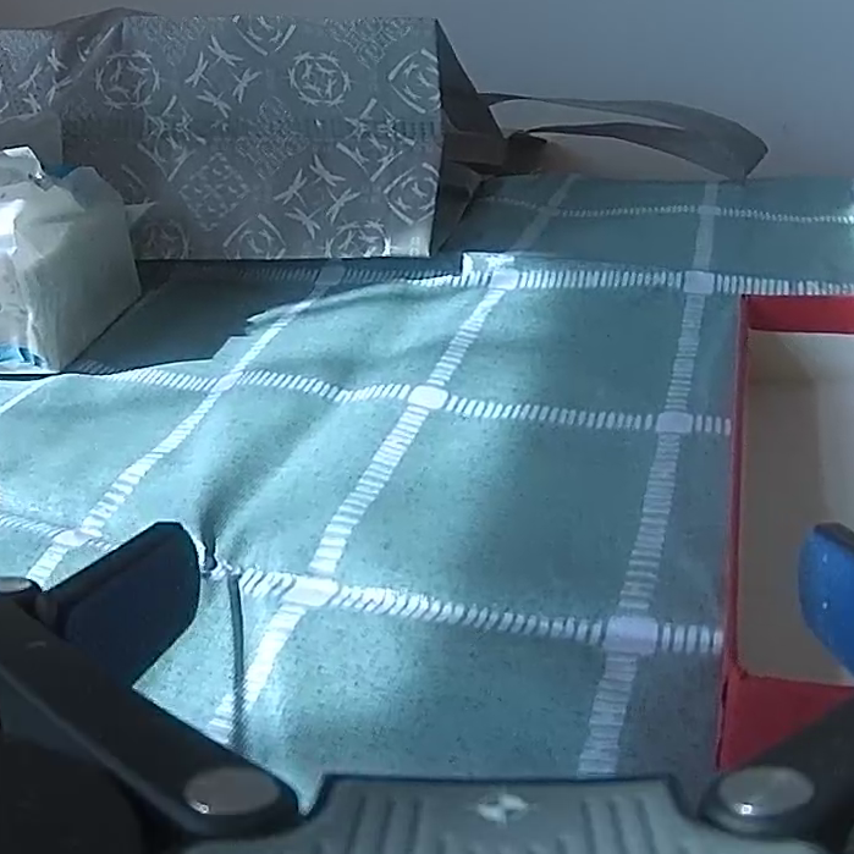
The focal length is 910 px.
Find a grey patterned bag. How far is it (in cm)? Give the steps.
Pixel: (260, 137)
Edge pixels: (364, 256), (371, 20)
Apparent size = sqrt((371 - 364)**2 + (256 - 20)**2) = 236 px
Actual size ~ 11.3 cm
Distance from the camera = focal length * actual size / apparent size = 910 * 11.3 / 236 = 43.6 cm
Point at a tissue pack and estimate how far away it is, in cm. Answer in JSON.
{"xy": [10, 280], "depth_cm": 35.0}
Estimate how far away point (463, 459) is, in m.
0.30
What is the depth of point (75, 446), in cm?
32.1
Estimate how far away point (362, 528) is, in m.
0.27
